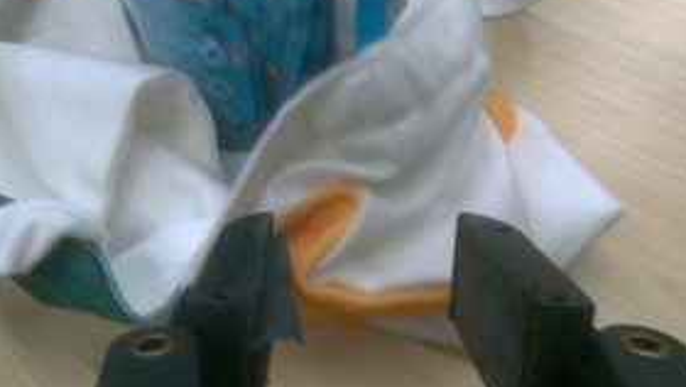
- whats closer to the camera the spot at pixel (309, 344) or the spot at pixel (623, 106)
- The spot at pixel (309, 344).
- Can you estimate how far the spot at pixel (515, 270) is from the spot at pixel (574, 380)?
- Estimated: 17 millimeters.
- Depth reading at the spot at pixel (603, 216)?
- Approximately 200 millimeters.
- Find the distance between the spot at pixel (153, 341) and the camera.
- 67 millimeters, roughly.
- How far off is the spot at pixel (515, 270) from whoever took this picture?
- The spot at pixel (515, 270) sits about 81 millimeters away.
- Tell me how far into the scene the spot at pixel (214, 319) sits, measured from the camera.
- Somewhere near 71 millimeters.
